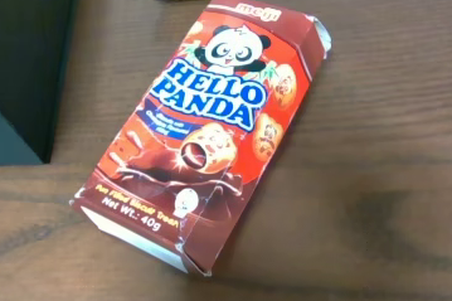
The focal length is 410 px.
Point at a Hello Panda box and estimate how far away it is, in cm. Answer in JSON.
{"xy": [165, 193], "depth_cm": 17.8}
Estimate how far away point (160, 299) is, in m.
0.203
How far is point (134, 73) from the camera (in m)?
0.257
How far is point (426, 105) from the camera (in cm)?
23.3
